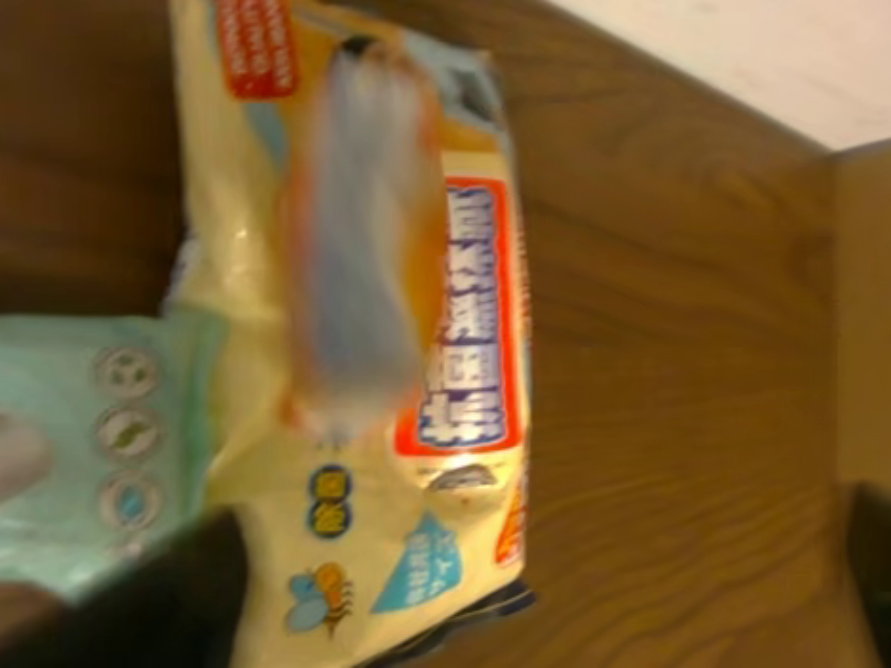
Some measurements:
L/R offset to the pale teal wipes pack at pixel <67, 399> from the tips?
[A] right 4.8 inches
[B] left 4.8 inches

[B]

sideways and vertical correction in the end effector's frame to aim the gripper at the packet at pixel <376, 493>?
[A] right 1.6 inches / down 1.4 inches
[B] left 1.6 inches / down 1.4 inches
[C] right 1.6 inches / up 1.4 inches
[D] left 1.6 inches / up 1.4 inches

[B]

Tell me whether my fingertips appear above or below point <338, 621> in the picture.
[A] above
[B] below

[A]

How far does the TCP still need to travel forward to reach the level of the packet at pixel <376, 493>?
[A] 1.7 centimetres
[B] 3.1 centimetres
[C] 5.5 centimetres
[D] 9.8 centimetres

[C]

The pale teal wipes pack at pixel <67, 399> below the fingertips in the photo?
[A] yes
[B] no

[B]

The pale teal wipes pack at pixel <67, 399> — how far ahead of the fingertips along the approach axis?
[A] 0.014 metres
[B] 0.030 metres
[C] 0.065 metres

[C]

